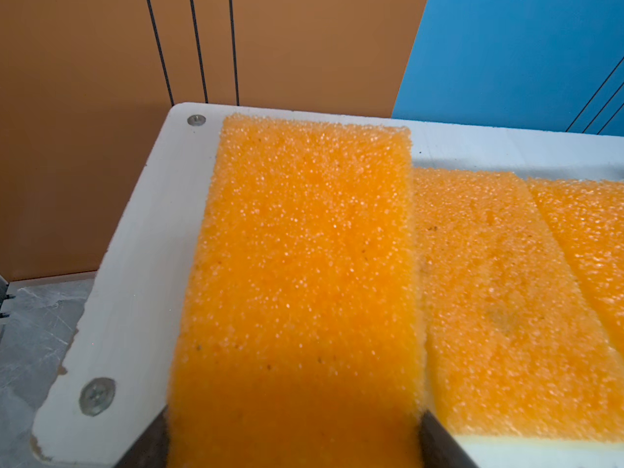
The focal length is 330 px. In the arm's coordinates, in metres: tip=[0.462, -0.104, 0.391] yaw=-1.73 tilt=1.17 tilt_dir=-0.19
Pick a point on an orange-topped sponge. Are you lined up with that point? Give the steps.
Orange-topped sponge: pixel (304, 267)
Going straight down, the gripper lands at: (291, 419)
Offset right in the picture ≈ 0.002 m
Offset up in the picture ≈ 0.033 m
Picture right, in the arm's axes = (cos(yaw), sin(yaw)) = (cos(-1.73), sin(-1.73)) = (-0.159, -0.987)
Picture up, in the arm's axes = (-sin(yaw), cos(yaw)) = (0.987, -0.159)
Move = offset right · picture right + offset up · picture up = 0.002 · (-0.159, -0.987) + 0.033 · (0.987, -0.159) = (0.032, -0.007) m
Goal = tip + move = (0.462, -0.104) + (0.032, -0.007) = (0.494, -0.111) m
Distance to move = √(0.032² + (-0.007)²) = 0.033 m
Lined up (within 0.02 m)? 0.033 ≥ 0.02, so no
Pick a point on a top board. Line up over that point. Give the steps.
Top board: pixel (141, 255)
Going straight down, the gripper lands at: (291, 419)
Offset right in the picture ≈ -0.069 m
Offset up in the picture ≈ 0.071 m
Picture right, in the arm's axes = (cos(yaw), sin(yaw)) = (cos(-1.73), sin(-1.73)) = (-0.159, -0.987)
Picture up, in the arm's axes = (-sin(yaw), cos(yaw)) = (0.987, -0.159)
Move = offset right · picture right + offset up · picture up = -0.069 · (-0.159, -0.987) + 0.071 · (0.987, -0.159) = (0.081, 0.057) m
Goal = tip + move = (0.462, -0.104) + (0.081, 0.057) = (0.543, -0.047) m
Distance to move = √(0.081² + 0.057²) = 0.099 m
Lined up already (within 0.02 m)? 0.099 ≥ 0.02, so no
